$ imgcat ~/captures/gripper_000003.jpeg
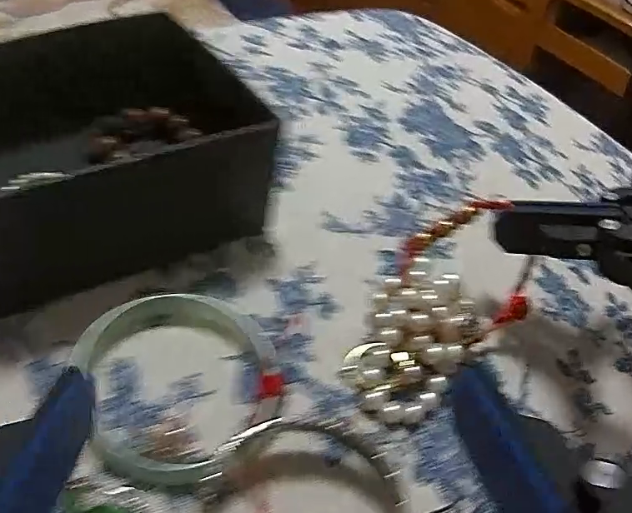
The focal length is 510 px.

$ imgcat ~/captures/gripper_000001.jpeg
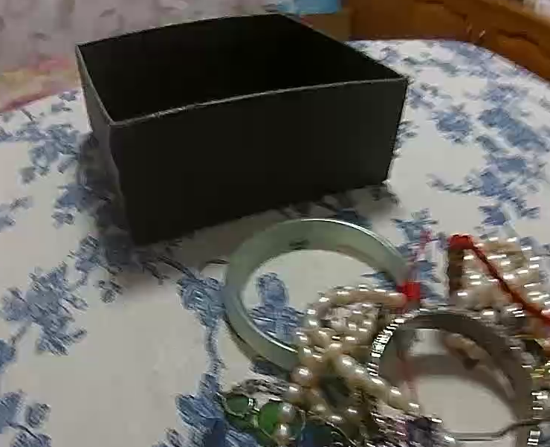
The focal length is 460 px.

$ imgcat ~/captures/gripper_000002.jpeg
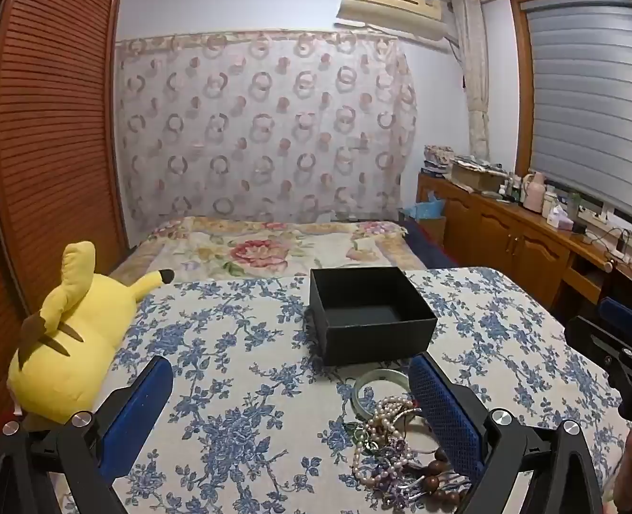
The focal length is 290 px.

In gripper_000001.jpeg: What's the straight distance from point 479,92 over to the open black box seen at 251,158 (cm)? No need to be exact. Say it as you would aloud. Twenty-six centimetres.
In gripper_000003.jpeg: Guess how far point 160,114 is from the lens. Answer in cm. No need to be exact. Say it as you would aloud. Twenty-five centimetres.
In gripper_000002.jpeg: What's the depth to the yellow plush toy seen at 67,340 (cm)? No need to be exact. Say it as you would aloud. Thirty-nine centimetres.
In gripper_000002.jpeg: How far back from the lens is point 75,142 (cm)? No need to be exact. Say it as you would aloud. Seventy-two centimetres.
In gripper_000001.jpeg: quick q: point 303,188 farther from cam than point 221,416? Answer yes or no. Yes.
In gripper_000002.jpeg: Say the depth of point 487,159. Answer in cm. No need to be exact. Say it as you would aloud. One hundred ninety-two centimetres.
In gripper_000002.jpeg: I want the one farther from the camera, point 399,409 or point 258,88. Point 258,88.
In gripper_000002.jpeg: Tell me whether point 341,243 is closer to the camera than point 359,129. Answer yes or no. Yes.
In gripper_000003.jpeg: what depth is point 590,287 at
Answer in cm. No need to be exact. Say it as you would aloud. Twenty-four centimetres.
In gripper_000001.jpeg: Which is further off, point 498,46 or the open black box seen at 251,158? Point 498,46.
